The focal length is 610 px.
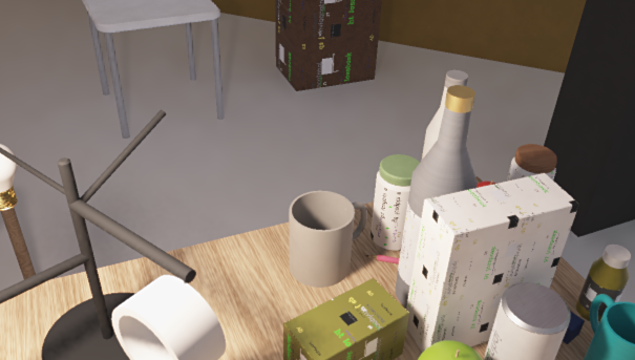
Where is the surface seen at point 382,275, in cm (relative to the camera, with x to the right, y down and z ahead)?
(9.0, 13.1, 83.2)

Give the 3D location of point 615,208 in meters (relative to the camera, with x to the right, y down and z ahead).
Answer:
(0.999, 0.095, 1.985)

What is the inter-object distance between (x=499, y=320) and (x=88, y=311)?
0.483 metres

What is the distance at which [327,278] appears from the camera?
80.3 cm

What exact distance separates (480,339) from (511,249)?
146 millimetres

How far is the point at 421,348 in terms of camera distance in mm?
727

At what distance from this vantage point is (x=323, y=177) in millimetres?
2230

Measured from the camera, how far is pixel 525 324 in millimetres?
625

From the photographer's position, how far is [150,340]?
22.91 inches

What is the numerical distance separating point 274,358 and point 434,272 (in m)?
0.216

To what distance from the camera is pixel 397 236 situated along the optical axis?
85.0 cm

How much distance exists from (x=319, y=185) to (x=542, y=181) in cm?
153.2

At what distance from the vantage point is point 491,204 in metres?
0.643

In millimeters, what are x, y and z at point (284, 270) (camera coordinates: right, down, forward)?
(-44, 123, 836)

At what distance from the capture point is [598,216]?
197.2 centimetres

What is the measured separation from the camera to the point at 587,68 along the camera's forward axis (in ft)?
5.932
